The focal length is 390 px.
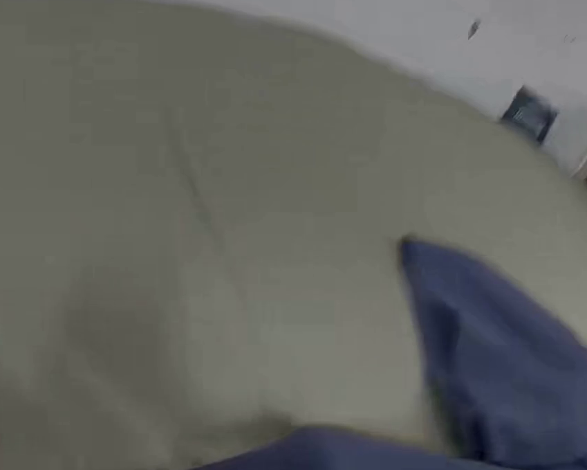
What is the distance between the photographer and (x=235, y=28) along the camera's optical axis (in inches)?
22.84

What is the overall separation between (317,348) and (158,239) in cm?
9.6

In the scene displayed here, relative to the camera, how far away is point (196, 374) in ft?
0.487

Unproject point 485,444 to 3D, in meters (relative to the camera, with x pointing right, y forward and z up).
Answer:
(0.113, 0.183, -0.105)

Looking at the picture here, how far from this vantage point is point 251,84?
1.288ft

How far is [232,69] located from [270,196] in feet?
0.749

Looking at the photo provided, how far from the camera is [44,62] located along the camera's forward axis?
1.007ft

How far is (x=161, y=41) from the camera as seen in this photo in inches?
16.64

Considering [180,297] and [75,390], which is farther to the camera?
[180,297]

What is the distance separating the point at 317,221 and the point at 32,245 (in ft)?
0.552

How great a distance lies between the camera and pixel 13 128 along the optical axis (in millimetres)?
220

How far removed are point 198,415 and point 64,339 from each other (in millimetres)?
64

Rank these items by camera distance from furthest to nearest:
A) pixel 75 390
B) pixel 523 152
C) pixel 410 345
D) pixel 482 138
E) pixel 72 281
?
pixel 523 152
pixel 482 138
pixel 410 345
pixel 72 281
pixel 75 390

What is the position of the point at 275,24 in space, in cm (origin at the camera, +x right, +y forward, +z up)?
(-1.4, 70.8, 40.8)

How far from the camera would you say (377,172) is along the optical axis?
13.67 inches

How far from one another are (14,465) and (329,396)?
13.5cm

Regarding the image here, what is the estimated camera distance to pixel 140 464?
0.114 m

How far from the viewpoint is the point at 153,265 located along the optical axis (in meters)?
0.180

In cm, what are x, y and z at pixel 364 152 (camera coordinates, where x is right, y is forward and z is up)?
(6.7, 36.7, 7.8)

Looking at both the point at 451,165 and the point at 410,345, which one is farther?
the point at 451,165

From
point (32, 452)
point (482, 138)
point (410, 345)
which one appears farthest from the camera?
point (482, 138)

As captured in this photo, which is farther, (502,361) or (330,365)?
(502,361)

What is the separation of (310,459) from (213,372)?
0.054 metres
